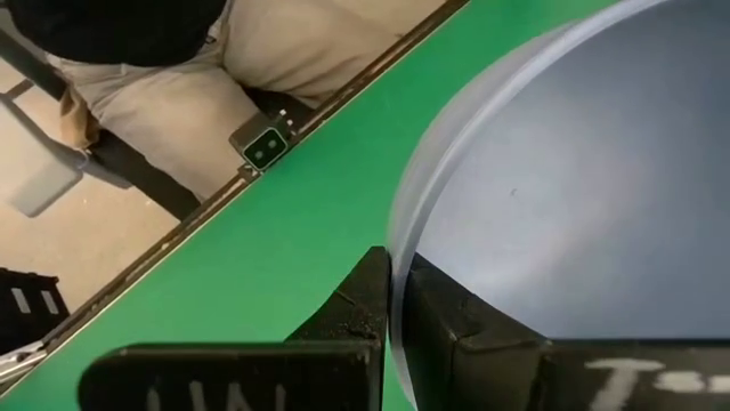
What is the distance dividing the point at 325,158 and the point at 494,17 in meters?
0.263

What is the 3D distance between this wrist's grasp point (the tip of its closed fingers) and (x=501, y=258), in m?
0.053

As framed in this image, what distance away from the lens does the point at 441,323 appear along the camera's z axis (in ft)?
0.216

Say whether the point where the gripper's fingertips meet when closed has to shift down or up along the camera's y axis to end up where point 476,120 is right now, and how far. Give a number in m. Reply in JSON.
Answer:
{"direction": "up", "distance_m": 0.037}

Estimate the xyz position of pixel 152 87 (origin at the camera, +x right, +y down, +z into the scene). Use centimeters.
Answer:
(-36.9, -20.8, 65.0)

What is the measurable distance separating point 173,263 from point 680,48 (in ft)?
1.402

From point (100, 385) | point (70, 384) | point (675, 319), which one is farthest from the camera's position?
point (70, 384)

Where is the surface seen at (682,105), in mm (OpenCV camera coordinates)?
(107, -33, 123)

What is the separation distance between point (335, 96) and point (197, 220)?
0.692ft

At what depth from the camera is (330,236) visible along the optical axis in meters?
0.380

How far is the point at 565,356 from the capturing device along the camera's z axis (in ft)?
0.116

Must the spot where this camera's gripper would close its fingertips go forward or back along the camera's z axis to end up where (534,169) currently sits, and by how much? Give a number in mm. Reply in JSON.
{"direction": "forward", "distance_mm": 21}

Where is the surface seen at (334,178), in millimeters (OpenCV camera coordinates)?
(-29, -29, 401)

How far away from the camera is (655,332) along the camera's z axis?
14.6 cm

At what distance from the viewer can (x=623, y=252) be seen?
0.477ft

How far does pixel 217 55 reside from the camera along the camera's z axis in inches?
27.84

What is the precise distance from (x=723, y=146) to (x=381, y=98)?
1.085ft

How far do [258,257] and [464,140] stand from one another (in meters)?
0.336

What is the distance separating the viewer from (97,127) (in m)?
0.751

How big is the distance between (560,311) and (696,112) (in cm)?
8.4

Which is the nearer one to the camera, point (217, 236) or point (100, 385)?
point (100, 385)

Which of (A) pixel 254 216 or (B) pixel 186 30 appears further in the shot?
(B) pixel 186 30

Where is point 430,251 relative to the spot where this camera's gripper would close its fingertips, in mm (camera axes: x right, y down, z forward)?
(12, -3, 15)

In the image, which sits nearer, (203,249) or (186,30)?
(203,249)

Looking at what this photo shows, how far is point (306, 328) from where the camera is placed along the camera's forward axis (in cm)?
6.3

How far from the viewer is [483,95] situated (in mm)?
86

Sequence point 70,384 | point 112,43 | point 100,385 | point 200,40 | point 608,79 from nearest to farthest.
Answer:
point 100,385 < point 608,79 < point 70,384 < point 112,43 < point 200,40
